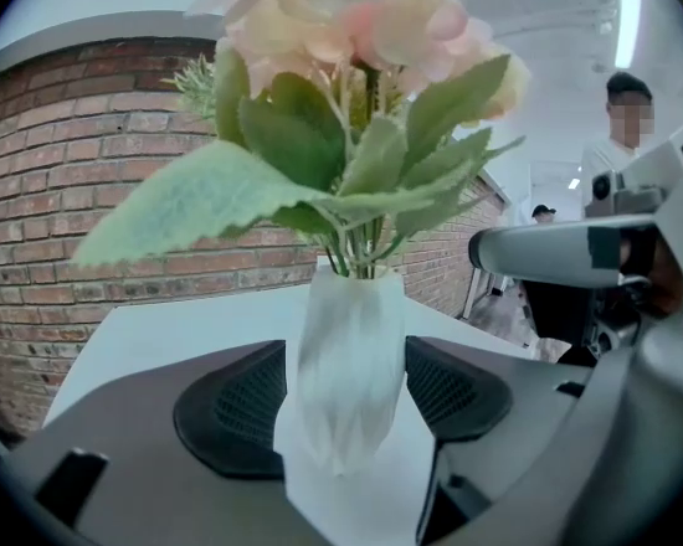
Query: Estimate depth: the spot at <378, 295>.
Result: About 7.9 centimeters.
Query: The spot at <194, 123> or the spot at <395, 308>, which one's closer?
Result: The spot at <395, 308>.
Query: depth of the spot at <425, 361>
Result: About 7.6 centimeters.
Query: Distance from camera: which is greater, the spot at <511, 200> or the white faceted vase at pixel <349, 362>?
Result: The spot at <511, 200>.
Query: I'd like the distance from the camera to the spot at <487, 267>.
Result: About 8.0 centimeters.
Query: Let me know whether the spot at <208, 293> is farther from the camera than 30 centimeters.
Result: Yes.
